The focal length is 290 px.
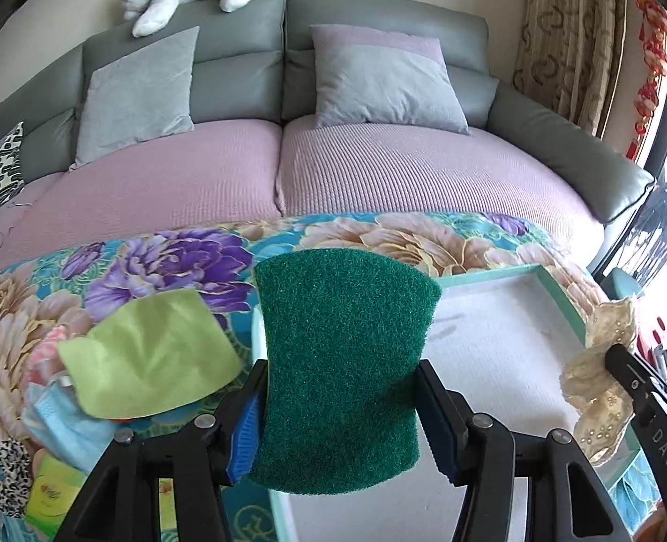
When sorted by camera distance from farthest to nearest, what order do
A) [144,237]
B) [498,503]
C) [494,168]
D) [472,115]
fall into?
[472,115] → [494,168] → [144,237] → [498,503]

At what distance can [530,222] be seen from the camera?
382 mm

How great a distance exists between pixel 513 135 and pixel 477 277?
32.48 inches

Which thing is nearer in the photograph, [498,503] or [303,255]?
[498,503]

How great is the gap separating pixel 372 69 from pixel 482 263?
583mm

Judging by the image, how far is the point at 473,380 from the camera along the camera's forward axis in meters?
0.196

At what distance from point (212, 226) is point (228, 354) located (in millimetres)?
202

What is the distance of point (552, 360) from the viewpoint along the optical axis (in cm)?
20.3

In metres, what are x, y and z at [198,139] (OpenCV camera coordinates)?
(-0.307, -0.303, 0.556)

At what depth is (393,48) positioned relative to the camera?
0.595 metres

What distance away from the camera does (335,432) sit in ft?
0.306

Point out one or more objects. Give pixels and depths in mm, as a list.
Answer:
- green cloth (153, 358): 181 mm
- flowered table (177, 260): 282 mm
- green sponge (341, 344): 97 mm
- white tray (562, 297): 228 mm

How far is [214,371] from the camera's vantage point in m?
0.183

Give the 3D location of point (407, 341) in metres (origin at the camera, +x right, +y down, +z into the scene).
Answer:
(0.028, 0.026, 0.103)

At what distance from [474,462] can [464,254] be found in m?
0.282

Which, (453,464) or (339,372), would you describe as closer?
(453,464)

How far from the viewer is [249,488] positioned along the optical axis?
5.54 inches

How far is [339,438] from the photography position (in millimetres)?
93
